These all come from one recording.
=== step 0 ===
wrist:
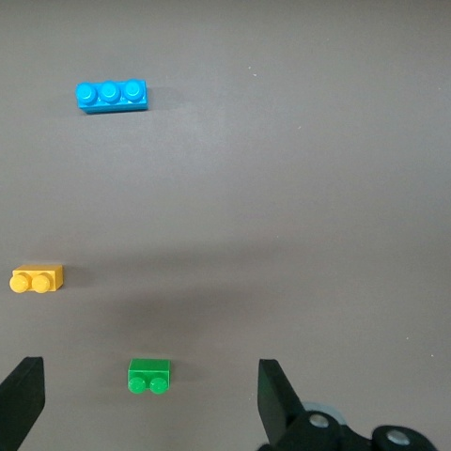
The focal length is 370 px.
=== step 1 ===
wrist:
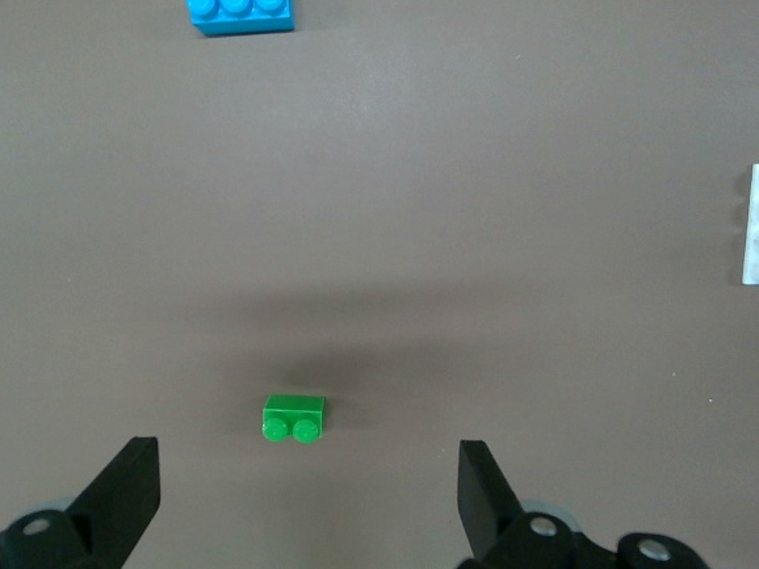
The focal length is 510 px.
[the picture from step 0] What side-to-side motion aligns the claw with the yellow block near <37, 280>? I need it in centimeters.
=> 18.9cm to the left, approximately.
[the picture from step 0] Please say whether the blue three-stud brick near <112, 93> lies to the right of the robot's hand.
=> No.
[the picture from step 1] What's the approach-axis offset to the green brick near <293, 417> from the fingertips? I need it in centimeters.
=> Looks like 36.2cm.
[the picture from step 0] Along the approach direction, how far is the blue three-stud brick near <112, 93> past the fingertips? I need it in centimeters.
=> 34.3cm more.
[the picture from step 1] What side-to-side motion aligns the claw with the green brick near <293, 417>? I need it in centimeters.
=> It's 4.3cm to the left.
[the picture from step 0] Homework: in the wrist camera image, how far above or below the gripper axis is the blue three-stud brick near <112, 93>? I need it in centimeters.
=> You need 21.5cm up.
